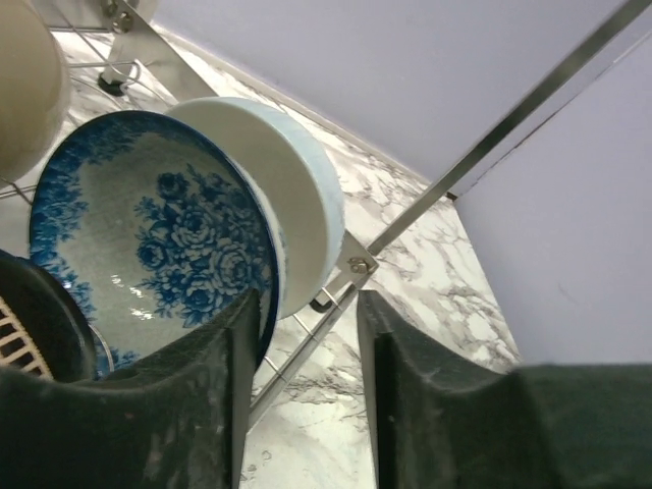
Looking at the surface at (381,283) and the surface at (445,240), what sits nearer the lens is the surface at (381,283).
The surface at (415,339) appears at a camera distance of 9.4 cm.
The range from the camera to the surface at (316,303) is 33.7 cm.
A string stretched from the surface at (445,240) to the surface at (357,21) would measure 31.7 cm.
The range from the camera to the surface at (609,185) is 53.1 cm.
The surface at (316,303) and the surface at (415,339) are 24.5 cm apart.
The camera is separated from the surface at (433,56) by 54.9 cm.
